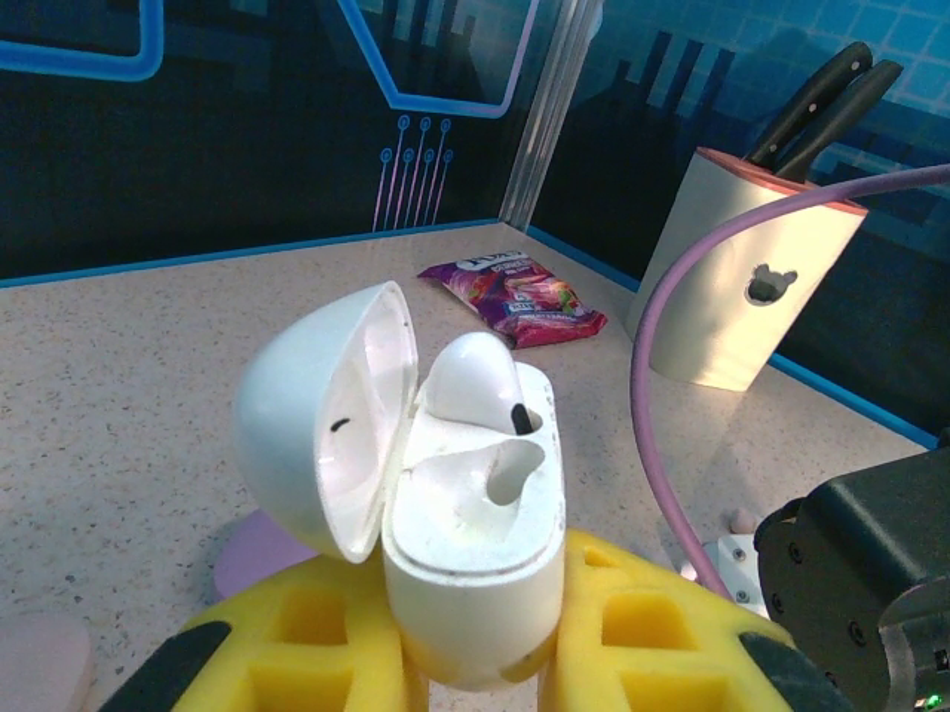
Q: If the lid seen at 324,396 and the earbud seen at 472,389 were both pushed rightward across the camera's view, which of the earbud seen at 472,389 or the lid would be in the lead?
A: the earbud
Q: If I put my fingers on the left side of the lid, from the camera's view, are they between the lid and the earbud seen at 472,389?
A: no
